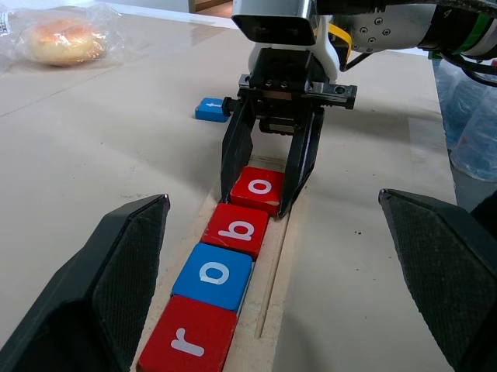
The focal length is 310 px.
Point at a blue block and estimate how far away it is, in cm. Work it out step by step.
Position in the image: (214, 275)
Endpoints: (183, 267), (246, 285)
Size in pixels = sqrt((246 - 183)^2 + (285 - 267)^2) = 66 px
Physical size ≈ 2.8 cm
Distance from the camera = focal length * physical size / size in pixels = 310 * 2.8 / 66 = 13.2 cm
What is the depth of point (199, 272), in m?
0.131
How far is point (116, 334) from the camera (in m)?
0.063
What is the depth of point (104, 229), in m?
0.071
